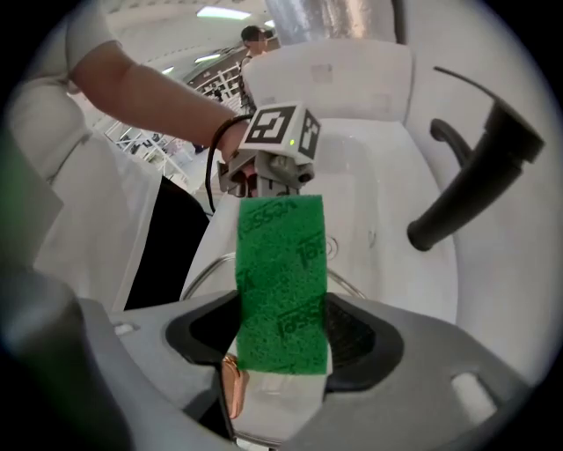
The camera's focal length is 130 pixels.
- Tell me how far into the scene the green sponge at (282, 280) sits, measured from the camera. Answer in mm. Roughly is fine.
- Approximately 101 mm.
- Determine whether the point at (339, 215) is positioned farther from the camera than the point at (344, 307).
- Yes.
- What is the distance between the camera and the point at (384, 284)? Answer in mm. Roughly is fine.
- Approximately 133 mm.
